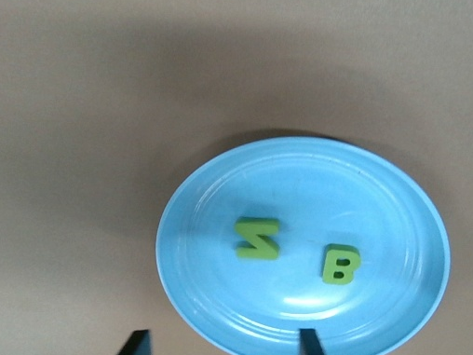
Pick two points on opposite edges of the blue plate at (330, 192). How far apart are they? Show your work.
Actual size ≈ 19.3 cm
Opposite edges: (156, 253), (449, 253)
Size in pixels = 449 − 156 = 293 px
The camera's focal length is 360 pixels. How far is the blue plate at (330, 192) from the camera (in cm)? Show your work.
Distance = focal length × actual size ÷ size in pixels = 360 × 19.3 ÷ 293 = 23.7 cm
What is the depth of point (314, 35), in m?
0.197
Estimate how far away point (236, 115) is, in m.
0.224
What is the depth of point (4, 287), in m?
0.334
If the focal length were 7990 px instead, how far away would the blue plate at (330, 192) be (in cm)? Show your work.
Distance = focal length × actual size ÷ size in pixels = 7990 × 19.3 ÷ 293 = 526.3 cm
